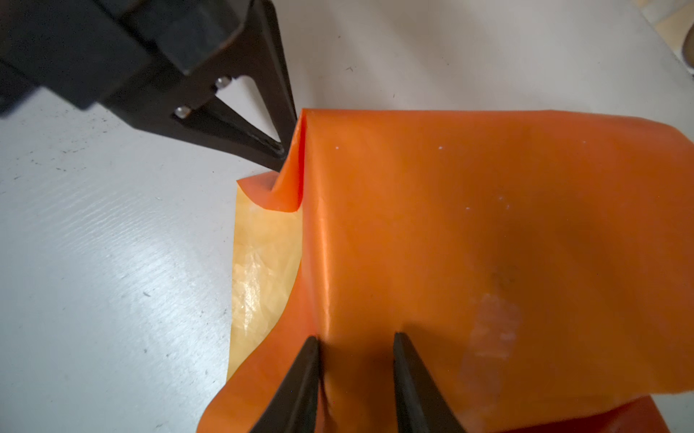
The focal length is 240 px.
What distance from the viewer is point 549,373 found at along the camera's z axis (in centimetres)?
9.7

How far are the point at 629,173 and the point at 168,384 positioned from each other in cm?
28.5

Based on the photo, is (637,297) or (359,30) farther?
(359,30)

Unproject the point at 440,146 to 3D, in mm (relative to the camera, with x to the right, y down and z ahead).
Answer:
(40, -28, 113)

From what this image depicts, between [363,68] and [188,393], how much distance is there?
248 millimetres

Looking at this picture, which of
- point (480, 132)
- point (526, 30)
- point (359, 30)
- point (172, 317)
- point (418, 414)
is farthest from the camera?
point (526, 30)

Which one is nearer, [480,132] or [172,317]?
[480,132]

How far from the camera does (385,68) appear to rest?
0.665 feet

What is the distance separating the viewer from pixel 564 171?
0.121 metres

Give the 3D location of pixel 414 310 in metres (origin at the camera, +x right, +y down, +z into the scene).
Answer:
(0.023, 0.036, 0.094)

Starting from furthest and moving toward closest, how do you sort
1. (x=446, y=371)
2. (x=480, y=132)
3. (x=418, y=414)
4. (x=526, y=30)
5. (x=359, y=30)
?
(x=526, y=30)
(x=359, y=30)
(x=480, y=132)
(x=446, y=371)
(x=418, y=414)

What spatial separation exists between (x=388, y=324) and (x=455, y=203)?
57mm

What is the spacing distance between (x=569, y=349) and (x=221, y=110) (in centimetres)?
19.0

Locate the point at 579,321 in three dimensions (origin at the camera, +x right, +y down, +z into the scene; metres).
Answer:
(0.096, 0.044, 0.103)

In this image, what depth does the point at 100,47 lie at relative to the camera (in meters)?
0.061

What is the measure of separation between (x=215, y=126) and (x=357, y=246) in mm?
92

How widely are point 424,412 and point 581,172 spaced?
13.2cm

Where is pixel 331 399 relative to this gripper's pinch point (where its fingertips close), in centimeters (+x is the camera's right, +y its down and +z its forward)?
(-0.6, 0.6, -1.7)

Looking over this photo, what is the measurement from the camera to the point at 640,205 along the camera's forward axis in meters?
0.124

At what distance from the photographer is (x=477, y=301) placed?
0.099 meters

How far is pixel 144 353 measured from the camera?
14.9 centimetres

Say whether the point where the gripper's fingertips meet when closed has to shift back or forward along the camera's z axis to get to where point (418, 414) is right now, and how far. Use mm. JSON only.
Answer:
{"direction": "back", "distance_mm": 28}

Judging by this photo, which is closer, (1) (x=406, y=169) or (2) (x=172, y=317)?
(1) (x=406, y=169)

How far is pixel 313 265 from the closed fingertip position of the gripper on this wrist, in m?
0.034

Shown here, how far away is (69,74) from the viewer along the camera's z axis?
0.062 meters

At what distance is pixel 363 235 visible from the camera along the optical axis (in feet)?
0.322

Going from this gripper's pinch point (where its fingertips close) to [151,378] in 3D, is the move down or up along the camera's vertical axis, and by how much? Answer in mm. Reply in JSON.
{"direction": "down", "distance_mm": 45}
